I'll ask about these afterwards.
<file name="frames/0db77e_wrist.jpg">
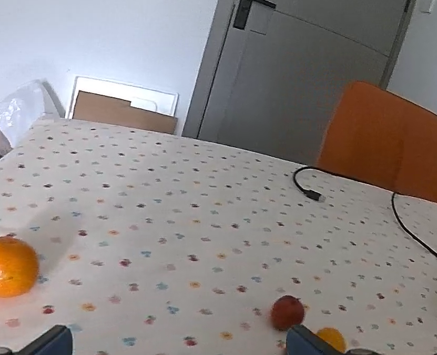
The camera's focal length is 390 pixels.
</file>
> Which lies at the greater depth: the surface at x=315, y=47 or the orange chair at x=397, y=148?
The surface at x=315, y=47.
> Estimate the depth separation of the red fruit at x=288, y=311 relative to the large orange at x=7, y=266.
2.2 inches.
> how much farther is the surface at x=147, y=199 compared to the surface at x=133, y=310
5.3 inches.
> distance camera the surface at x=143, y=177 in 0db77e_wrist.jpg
16.3 inches.
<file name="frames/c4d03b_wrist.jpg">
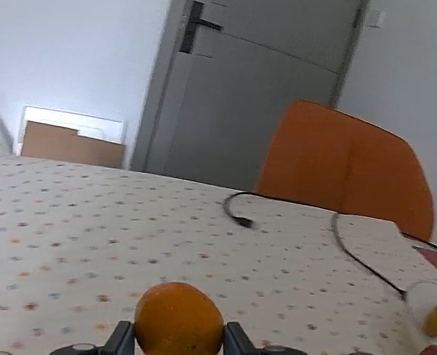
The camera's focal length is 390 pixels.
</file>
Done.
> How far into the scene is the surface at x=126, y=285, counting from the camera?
11.9 inches.
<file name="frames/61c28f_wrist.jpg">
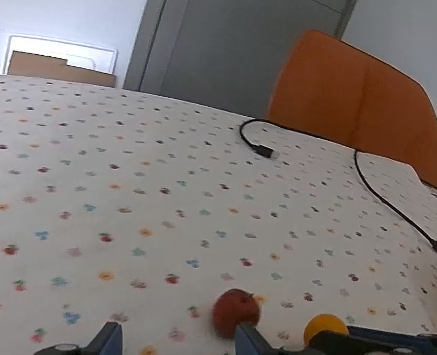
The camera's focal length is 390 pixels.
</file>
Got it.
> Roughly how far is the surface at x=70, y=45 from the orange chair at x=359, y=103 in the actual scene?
46.9 inches.
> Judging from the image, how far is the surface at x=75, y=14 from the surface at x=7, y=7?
11.3 inches.
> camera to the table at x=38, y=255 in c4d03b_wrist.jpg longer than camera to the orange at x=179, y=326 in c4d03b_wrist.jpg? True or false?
True.
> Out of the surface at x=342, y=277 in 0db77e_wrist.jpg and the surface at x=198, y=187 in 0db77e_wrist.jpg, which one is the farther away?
The surface at x=198, y=187 in 0db77e_wrist.jpg.
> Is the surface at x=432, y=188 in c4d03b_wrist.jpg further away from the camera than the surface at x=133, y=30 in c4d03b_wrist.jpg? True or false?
False.
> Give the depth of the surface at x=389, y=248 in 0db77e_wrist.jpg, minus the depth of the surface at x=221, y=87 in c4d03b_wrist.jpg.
-50.8 inches.
